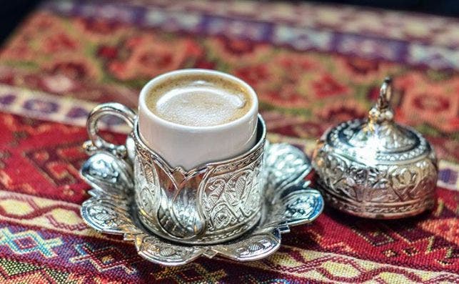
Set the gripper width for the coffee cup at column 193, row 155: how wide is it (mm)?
66 mm.
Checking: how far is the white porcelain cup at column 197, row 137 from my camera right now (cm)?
49.3 cm.
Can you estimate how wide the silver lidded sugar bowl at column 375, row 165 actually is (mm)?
62 mm.
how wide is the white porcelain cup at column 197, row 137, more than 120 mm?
No.
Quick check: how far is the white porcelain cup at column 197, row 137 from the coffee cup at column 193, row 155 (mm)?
10 mm.
